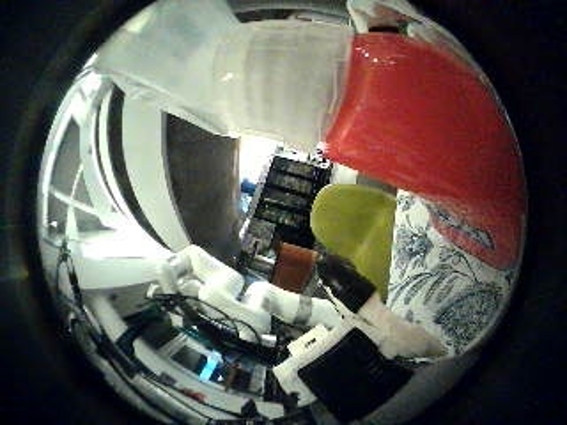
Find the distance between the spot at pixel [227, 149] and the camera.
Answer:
240 cm.
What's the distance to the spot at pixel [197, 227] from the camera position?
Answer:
229 cm.
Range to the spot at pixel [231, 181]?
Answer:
300 cm.
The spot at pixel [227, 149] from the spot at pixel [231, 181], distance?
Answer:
80 cm.
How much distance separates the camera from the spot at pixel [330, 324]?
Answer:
32 cm.
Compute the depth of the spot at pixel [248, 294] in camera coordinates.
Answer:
36 cm.
